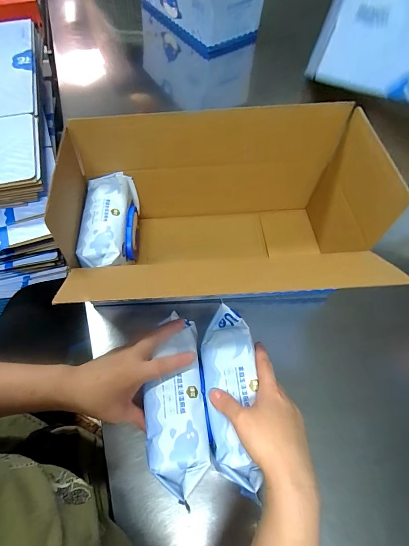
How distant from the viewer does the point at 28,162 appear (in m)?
0.541

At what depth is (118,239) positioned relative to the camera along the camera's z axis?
1.508 ft

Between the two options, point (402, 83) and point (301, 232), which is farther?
point (402, 83)

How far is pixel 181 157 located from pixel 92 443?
0.465 metres

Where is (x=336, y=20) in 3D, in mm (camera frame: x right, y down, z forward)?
(278, -546, 758)

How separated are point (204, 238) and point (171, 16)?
2.992 feet

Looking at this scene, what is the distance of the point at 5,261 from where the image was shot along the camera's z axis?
0.605 metres

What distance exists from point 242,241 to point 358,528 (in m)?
0.450

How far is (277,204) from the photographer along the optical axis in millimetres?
633

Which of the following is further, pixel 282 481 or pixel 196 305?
pixel 196 305

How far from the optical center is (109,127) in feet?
1.507

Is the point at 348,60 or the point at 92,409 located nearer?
the point at 92,409

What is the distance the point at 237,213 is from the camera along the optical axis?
640mm

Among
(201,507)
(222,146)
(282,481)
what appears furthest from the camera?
(222,146)

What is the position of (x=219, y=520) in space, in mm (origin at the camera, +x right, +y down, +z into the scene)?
(15, 309, 381)

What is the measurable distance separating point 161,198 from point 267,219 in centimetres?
20.8

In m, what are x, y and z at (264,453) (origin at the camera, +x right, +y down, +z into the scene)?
(0.053, 0.167, 0.290)

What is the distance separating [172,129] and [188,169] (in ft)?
0.267

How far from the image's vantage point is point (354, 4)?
730 millimetres

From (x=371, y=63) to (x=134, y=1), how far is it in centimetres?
136.9

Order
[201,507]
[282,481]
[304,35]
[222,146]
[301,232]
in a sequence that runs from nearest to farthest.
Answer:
[282,481], [201,507], [222,146], [301,232], [304,35]

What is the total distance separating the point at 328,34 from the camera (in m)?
0.766

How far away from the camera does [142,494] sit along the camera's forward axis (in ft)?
1.259
